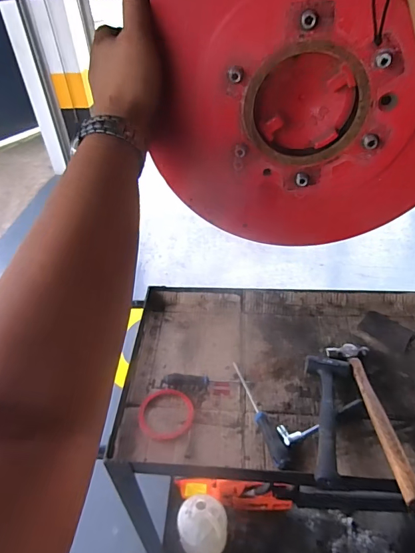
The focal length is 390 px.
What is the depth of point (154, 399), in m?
0.79
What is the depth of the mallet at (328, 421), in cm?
75.1
